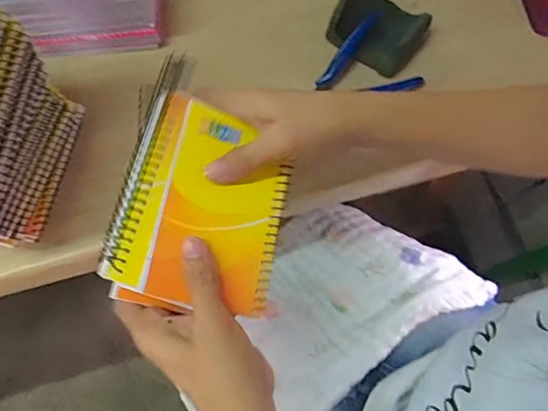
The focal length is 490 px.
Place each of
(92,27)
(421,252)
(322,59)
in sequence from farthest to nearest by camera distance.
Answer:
(421,252), (322,59), (92,27)

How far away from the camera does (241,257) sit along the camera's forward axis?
32.4 centimetres

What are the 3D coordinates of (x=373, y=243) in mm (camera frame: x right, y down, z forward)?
(122, 46, 609)

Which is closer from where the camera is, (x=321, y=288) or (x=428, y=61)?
(x=428, y=61)

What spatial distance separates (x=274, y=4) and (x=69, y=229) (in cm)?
32.1

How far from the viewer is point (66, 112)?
0.430 m

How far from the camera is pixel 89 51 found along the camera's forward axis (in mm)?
494

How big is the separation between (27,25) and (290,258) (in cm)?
40.5

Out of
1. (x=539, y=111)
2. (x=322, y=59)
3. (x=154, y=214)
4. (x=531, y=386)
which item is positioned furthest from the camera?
(x=322, y=59)

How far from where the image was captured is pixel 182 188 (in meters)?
0.310

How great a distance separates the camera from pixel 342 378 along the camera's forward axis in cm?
54.6

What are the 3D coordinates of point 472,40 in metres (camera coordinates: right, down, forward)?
(0.211, -0.176, 0.513)

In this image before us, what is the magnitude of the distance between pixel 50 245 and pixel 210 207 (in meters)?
0.201

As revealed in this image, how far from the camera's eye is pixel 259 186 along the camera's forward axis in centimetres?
33.9

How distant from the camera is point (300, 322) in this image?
60.9cm

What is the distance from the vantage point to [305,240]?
64.8 cm

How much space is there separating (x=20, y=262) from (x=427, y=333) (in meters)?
0.424

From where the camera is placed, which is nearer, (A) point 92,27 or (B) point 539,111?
(B) point 539,111

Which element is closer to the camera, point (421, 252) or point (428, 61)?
point (428, 61)

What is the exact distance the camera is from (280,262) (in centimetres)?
65.7

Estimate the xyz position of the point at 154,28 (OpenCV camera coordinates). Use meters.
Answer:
(-0.120, -0.178, 0.478)

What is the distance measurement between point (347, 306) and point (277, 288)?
0.100 metres

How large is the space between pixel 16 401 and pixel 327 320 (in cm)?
103.1
